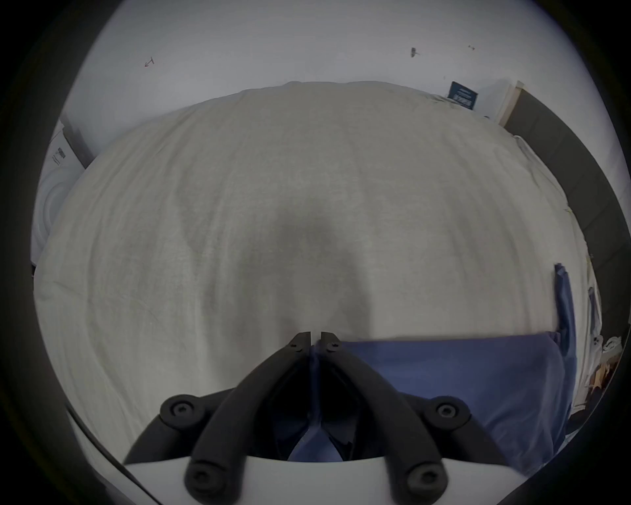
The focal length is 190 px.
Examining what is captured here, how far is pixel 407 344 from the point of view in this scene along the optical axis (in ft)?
0.393

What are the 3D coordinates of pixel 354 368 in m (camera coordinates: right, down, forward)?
(0.016, 0.050, 0.070)

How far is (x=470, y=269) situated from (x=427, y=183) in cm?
11.8

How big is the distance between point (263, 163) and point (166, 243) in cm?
14.7

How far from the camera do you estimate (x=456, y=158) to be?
0.773 ft

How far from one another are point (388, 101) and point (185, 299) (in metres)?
0.574

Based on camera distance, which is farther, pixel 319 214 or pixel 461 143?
pixel 461 143

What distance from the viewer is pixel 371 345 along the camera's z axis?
12.1 cm

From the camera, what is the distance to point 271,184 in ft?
0.626

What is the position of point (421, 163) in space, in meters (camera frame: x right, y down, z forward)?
(0.149, -0.127, 0.218)

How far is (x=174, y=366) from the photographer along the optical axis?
10.6cm

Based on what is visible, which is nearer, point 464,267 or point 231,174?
point 464,267

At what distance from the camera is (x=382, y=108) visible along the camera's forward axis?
319mm

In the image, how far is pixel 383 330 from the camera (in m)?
0.126

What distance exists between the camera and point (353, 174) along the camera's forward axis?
7.84 inches

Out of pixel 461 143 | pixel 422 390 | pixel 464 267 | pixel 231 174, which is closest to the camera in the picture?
pixel 422 390

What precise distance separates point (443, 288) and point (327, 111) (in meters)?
0.357

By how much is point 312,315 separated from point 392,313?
0.062 metres

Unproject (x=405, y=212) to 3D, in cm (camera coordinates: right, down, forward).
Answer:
(9.2, -4.1, 17.5)

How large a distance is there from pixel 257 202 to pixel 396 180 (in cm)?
15.8

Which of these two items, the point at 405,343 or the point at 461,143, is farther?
the point at 461,143

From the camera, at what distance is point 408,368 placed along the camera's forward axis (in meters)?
0.111

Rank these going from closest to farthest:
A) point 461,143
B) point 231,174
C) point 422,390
point 422,390 < point 231,174 < point 461,143
